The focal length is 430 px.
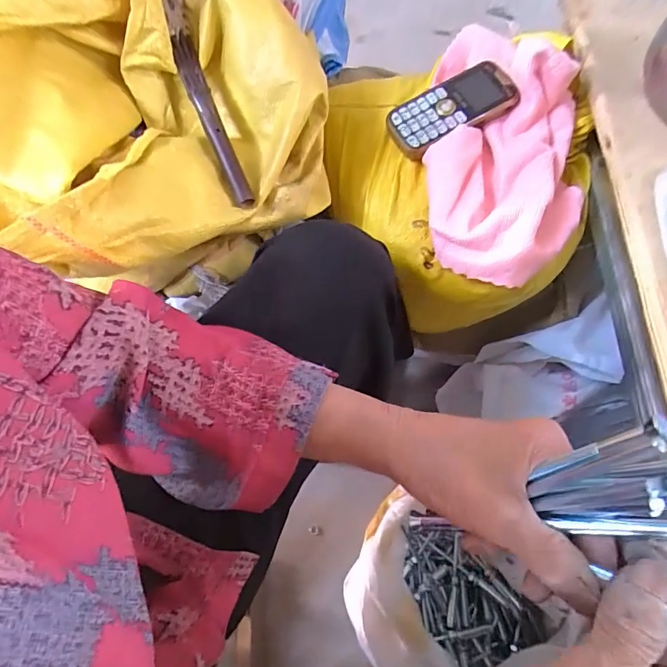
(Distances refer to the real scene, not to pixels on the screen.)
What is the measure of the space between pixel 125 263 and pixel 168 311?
0.065 meters

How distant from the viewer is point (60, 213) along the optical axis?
298 mm

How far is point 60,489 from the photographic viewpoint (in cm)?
21.7

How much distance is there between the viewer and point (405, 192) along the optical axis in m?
0.443

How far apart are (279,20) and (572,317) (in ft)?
1.439

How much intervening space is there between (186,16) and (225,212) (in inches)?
7.42

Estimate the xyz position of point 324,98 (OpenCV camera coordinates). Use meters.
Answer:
(-0.008, -0.217, 0.398)

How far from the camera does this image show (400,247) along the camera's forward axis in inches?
17.45

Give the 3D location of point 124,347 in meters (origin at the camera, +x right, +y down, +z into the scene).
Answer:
(-0.127, 0.009, 0.262)

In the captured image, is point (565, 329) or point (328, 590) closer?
point (565, 329)

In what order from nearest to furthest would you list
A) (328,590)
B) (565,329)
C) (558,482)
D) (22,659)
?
(22,659)
(558,482)
(565,329)
(328,590)

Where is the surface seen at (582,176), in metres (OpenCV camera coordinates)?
(0.281, -0.177, 0.485)

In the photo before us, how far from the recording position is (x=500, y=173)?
1.413ft

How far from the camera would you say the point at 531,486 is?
8.47 inches

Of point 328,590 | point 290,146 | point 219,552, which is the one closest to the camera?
point 219,552

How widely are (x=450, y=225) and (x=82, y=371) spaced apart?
335 mm

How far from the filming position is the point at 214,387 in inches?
10.56

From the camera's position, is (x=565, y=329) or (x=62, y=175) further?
(x=565, y=329)

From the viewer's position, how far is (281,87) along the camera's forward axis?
14.90 inches

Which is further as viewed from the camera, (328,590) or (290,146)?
(328,590)

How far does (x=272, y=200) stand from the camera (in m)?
0.405

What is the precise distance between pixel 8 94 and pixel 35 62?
0.043m

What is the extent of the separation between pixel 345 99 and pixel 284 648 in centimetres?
73.9
